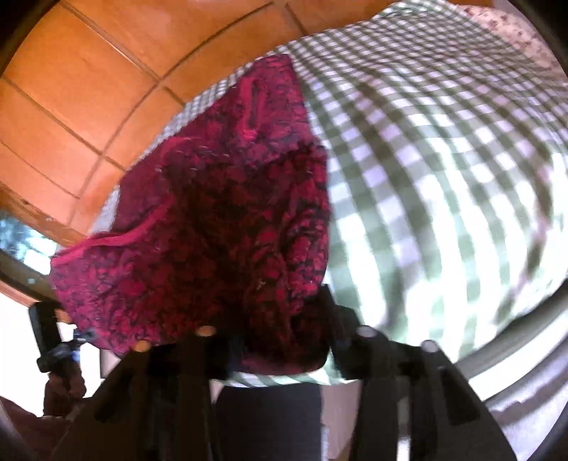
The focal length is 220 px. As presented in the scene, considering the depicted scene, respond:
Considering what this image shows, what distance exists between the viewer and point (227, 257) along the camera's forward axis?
0.15m

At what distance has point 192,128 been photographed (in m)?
0.23

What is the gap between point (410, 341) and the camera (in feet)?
0.36

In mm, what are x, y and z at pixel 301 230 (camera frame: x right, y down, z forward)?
(10, -5, 125)

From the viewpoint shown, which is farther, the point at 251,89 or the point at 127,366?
the point at 251,89

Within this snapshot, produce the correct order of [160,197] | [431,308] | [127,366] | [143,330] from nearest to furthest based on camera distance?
1. [127,366]
2. [431,308]
3. [143,330]
4. [160,197]

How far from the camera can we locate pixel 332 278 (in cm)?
14.0

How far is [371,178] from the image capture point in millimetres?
146

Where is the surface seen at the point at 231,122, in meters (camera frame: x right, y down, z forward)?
(-0.051, -0.114, 0.187)

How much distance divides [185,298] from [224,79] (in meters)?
0.59

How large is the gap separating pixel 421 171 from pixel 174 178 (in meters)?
0.22

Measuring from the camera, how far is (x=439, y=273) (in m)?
0.11

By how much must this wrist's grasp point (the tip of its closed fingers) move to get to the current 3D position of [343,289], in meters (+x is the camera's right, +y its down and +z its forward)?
(0.038, -0.004, 0.006)

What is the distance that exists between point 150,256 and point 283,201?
5.60 inches

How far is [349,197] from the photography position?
0.496 feet

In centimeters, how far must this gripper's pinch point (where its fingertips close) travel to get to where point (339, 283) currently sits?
3.7

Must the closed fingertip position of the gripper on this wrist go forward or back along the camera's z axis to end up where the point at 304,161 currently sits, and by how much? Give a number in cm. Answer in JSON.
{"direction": "forward", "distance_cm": 3.0}

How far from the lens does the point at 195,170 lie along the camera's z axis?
184 millimetres

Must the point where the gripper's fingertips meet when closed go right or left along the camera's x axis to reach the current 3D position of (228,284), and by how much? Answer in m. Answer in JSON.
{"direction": "left", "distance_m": 0.039}

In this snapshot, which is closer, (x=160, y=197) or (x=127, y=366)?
(x=127, y=366)

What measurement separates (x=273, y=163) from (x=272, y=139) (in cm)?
2.6

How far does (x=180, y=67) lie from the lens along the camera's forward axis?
410 millimetres

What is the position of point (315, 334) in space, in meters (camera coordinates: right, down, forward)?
(0.016, 0.048, 0.102)

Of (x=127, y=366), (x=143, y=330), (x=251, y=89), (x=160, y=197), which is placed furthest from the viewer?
(x=160, y=197)

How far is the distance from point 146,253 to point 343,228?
0.18 metres

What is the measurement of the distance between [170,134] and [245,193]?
1.683ft
